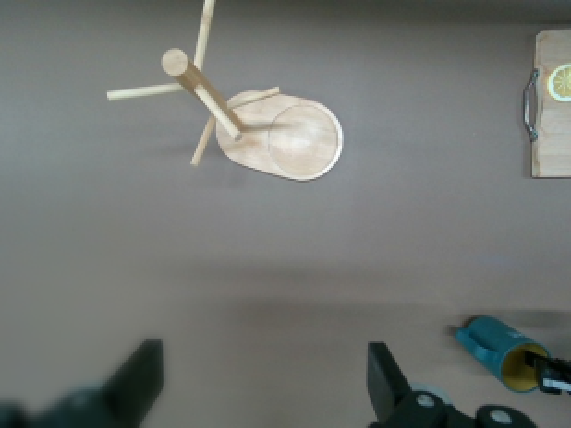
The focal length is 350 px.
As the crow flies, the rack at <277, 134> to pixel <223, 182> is 0.12 m.
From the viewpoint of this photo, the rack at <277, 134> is 0.58 m away.
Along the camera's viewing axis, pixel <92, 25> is 0.59 m out.
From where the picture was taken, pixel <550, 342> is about 0.60 m away.
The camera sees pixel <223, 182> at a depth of 0.60 m.
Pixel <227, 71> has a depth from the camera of 0.59 m.
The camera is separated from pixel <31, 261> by 0.62 m.
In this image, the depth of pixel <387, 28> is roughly 0.57 m.
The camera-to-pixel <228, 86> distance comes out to 0.59 m.
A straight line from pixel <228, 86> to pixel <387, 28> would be 0.28 m long.
